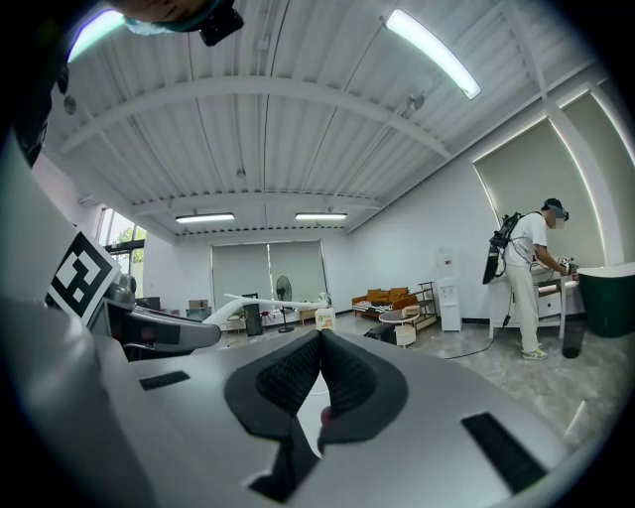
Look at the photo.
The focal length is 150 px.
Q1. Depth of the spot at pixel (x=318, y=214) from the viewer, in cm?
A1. roughly 336.0 centimetres

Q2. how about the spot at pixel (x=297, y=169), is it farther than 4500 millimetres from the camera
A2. no

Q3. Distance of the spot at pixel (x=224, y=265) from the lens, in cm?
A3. roughly 418.0 centimetres

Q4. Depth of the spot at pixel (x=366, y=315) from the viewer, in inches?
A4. roughly 159.9 inches

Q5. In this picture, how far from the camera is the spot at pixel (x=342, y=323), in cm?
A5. roughly 385.4 centimetres

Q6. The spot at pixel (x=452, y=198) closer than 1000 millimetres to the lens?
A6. no

